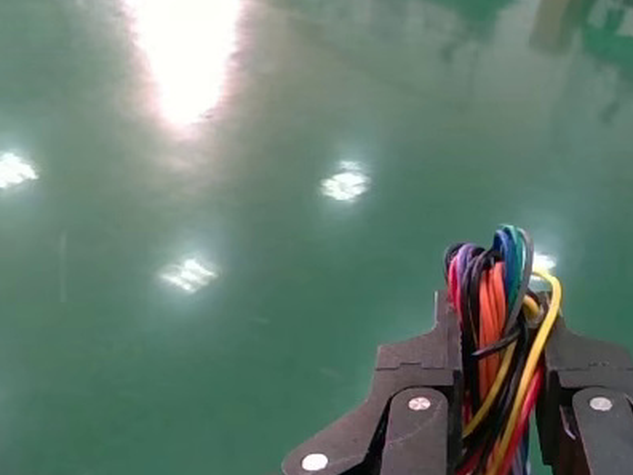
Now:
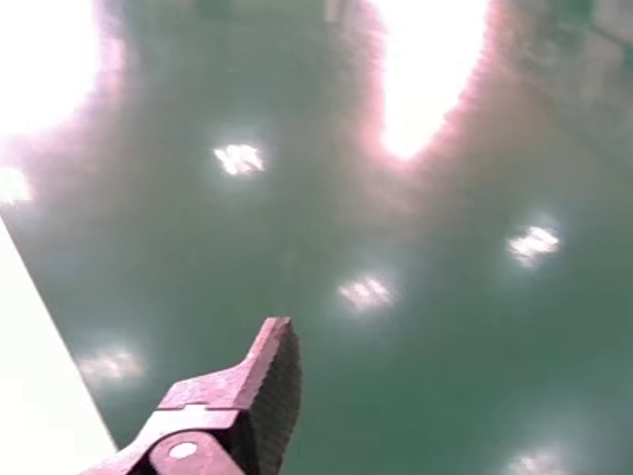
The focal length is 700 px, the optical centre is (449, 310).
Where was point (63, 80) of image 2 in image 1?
out of view
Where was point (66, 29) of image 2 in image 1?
out of view
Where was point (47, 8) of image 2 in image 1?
out of view
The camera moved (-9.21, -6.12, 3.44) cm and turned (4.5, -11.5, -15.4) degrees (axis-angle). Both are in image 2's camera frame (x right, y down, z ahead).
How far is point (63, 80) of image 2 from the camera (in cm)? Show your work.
In image 1: out of view, so can't triangulate
Estimated depth: about 243.4 cm
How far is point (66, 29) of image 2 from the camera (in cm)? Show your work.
In image 1: out of view, so can't triangulate
Estimated depth: about 270.7 cm
